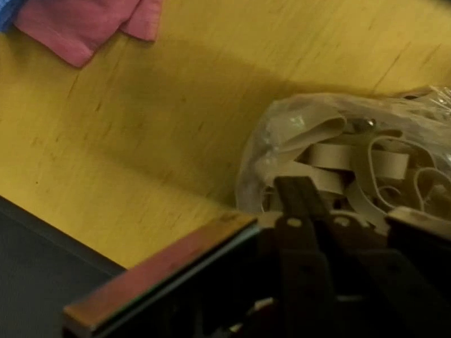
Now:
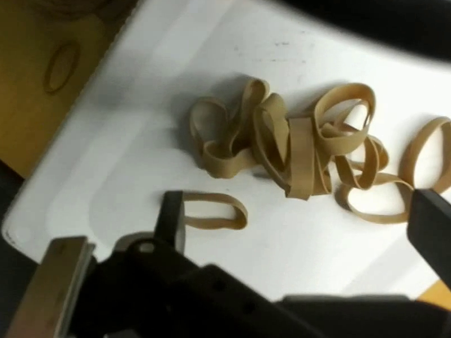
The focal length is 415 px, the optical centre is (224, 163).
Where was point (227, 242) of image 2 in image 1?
out of view
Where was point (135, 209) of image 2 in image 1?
out of view
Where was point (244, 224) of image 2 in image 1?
out of view
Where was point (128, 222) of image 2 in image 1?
out of view
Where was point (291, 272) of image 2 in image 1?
out of view
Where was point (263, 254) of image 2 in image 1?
out of view
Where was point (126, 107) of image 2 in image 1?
out of view
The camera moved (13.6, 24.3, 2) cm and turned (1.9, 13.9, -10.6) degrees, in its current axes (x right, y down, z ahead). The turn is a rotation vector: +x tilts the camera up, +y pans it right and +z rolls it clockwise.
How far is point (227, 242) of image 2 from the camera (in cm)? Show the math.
In image 1: out of view, so can't triangulate
Depth by eye ≈ 31.5 cm
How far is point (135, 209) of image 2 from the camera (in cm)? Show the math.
In image 1: out of view, so can't triangulate
Depth by eye ≈ 30.1 cm
